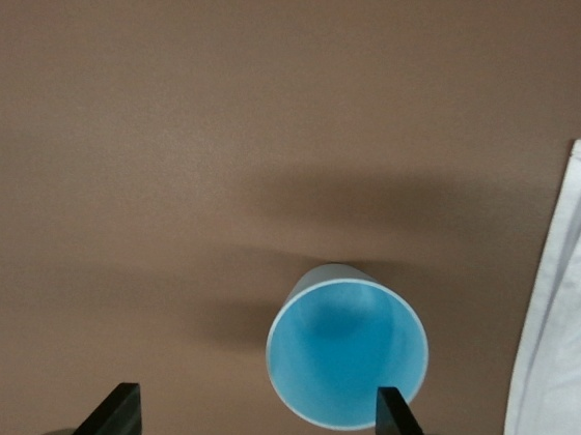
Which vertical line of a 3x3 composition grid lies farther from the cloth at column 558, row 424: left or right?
left
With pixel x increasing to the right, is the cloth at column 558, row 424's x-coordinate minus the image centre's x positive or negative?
positive
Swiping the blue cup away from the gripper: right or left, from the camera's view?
right
